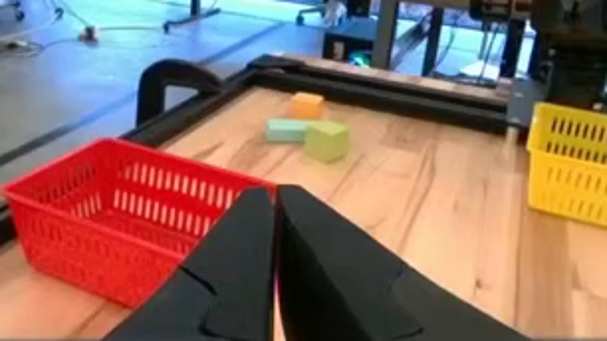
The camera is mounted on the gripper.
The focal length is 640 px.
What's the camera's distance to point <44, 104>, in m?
Approximately 2.97 m.

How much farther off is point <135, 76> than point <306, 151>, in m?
Approximately 2.86 m.

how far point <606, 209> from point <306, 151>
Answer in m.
Approximately 0.26 m.

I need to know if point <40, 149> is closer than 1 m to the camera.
Nope.

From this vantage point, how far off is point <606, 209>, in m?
Approximately 0.55 m.

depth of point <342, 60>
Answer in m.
Approximately 2.87 m.

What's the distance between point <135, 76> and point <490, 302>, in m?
Approximately 3.29 m.

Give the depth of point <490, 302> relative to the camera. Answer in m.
Approximately 0.45 m.

